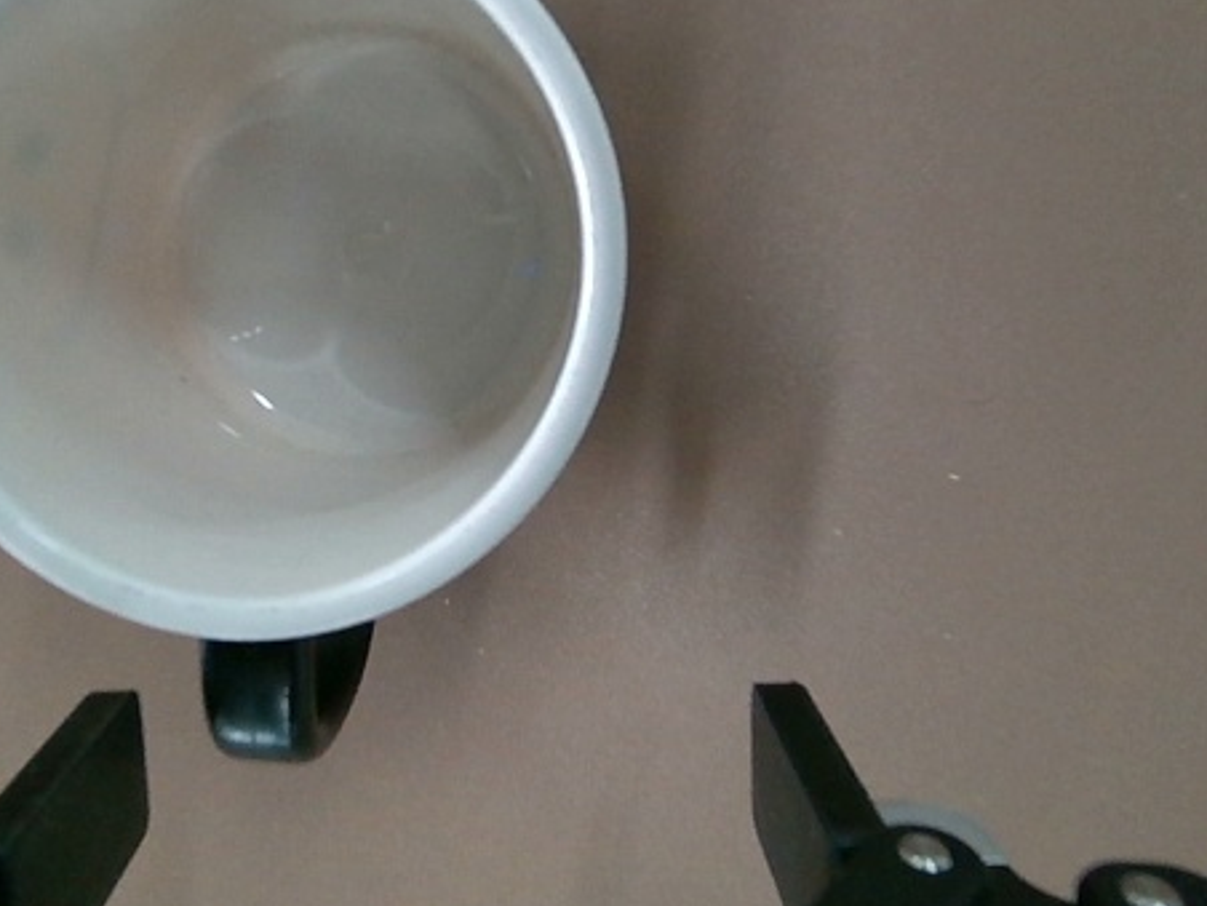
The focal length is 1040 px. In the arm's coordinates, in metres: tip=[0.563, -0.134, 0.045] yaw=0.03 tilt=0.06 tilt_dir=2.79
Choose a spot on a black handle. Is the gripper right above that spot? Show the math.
Black handle: pixel (284, 693)
Where the gripper would land: (477, 599)
Gap right in the picture ≈ -0.019 m
Gap up in the picture ≈ 0.013 m (measured in the arm's xy plane; from this camera angle, the point appears below the landing spot)
Picture right, in the arm's axes = (cos(yaw), sin(yaw)) = (cos(0.03), sin(0.03)) = (1.000, 0.030)
Picture up, in the arm's axes = (-sin(yaw), cos(yaw)) = (-0.030, 1.000)
Move = gap right × picture right + gap up × picture up = -0.019 × (1.000, 0.030) + 0.013 × (-0.030, 1.000) = (-0.019, 0.012) m
Target = tip + move = (0.563, -0.134) + (-0.019, 0.012) = (0.544, -0.122) m
Distance to move = √((-0.019)² + 0.012²) = 0.022 m
Lined up (within 0.02 m)? 0.022 ≥ 0.02, so no
